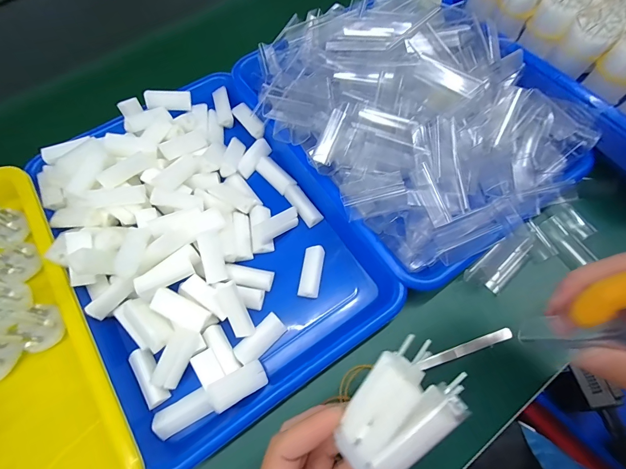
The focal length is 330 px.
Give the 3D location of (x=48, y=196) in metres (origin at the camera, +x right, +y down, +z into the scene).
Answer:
(-0.258, -0.037, 0.323)

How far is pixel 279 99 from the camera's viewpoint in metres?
0.338

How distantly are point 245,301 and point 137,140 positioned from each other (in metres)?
0.197

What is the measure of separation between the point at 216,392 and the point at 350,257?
6.33 inches

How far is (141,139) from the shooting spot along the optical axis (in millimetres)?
332

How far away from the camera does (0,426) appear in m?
0.275

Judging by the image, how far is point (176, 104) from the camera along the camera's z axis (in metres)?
0.365

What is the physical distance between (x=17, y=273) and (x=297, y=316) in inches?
9.96

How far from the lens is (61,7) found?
1391 mm

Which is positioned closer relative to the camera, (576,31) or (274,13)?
(576,31)

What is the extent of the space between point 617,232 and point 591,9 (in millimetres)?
217

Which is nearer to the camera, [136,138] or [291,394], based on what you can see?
[291,394]

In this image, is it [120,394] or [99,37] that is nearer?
[120,394]

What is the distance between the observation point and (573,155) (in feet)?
1.093

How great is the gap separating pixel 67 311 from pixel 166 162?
0.157 meters

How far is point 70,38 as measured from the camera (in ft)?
4.740

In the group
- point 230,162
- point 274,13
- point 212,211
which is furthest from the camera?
point 274,13

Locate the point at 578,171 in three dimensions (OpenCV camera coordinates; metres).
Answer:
(0.267, -0.063, 0.332)

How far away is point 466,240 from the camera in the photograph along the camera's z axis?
0.957 feet

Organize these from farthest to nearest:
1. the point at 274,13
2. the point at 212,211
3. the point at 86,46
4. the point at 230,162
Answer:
the point at 274,13, the point at 86,46, the point at 230,162, the point at 212,211

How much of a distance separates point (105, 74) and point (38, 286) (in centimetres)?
170.6

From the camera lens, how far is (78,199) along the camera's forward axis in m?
0.302

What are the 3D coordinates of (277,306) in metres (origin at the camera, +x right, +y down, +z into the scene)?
(-0.031, 0.064, 0.294)
